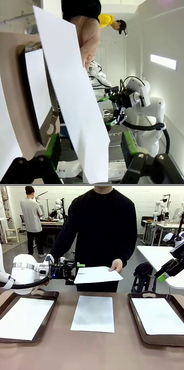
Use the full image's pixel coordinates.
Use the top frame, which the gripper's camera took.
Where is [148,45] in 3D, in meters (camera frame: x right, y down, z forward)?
(1.456, -1.193, 3.241)

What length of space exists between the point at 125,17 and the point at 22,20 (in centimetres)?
298.7

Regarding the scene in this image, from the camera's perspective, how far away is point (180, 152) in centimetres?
216.0

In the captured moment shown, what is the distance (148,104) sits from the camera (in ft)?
1.720

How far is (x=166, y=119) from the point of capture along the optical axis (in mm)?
2699

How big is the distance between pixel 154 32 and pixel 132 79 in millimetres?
2866

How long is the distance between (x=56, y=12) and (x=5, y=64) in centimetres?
84.2

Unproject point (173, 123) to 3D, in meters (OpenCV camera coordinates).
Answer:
(1.671, 0.634, 2.464)

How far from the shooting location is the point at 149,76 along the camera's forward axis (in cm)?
342.7

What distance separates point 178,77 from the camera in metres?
2.238

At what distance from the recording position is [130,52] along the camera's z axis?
4.452 m

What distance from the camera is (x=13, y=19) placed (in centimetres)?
89.0

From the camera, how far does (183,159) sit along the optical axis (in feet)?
6.559

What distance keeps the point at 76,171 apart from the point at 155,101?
2.026ft

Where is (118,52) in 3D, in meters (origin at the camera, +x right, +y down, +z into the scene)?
(1.018, -1.498, 5.048)

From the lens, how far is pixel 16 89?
369mm

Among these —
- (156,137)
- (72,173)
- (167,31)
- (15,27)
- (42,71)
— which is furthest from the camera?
(167,31)

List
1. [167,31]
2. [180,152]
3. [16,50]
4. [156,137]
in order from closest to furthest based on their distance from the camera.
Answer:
[16,50] < [156,137] < [180,152] < [167,31]

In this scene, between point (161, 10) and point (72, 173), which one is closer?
point (72, 173)

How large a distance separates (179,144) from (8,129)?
2868mm

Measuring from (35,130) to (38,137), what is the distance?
0.029 meters

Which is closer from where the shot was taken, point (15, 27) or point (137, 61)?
point (15, 27)

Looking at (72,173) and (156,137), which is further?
(72,173)
